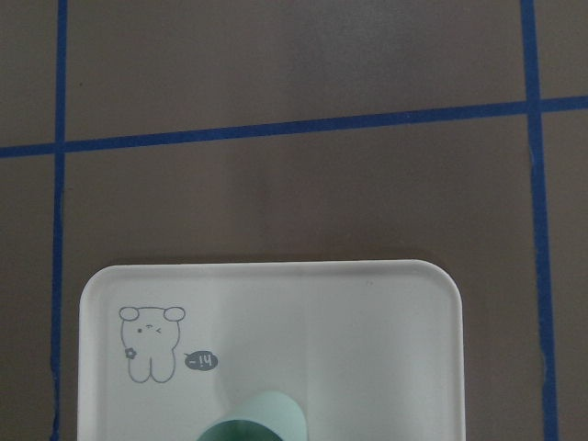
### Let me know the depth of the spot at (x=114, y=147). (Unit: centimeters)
38.0 cm

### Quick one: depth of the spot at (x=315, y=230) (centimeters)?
34.6 cm

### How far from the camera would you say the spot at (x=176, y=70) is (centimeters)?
37.4 cm

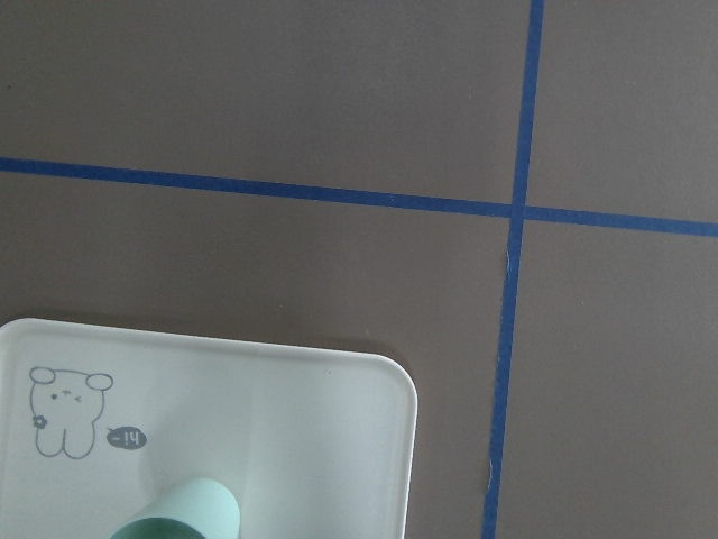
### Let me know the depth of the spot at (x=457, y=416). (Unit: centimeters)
37.9 cm

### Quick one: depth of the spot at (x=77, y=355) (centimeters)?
37.4 cm

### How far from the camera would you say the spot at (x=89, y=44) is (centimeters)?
38.1 cm

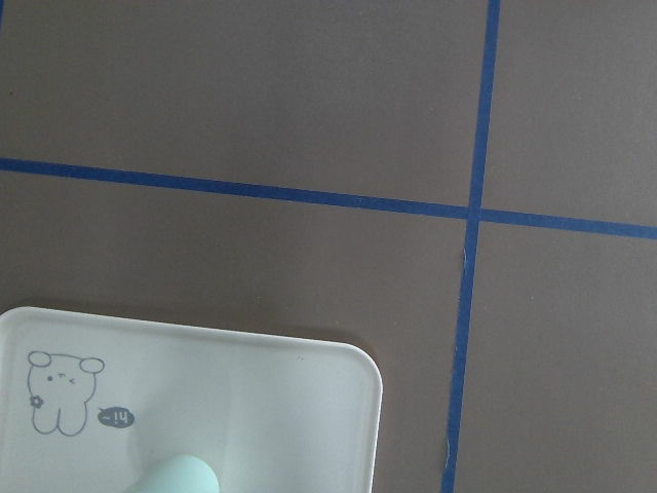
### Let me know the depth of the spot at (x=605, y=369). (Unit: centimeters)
38.4 cm

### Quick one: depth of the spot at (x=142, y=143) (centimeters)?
38.2 cm

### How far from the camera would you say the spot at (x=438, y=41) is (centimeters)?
38.7 cm

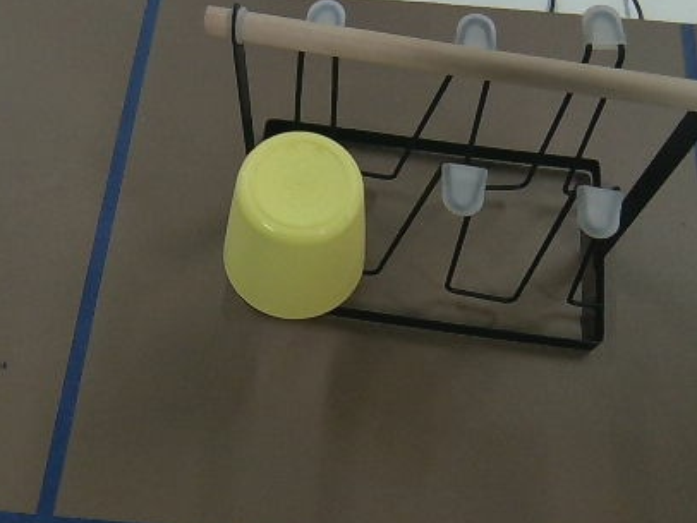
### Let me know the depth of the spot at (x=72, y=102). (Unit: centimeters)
56.1 cm

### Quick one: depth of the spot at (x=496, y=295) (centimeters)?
51.5 cm

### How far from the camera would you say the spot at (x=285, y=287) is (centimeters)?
39.0 cm

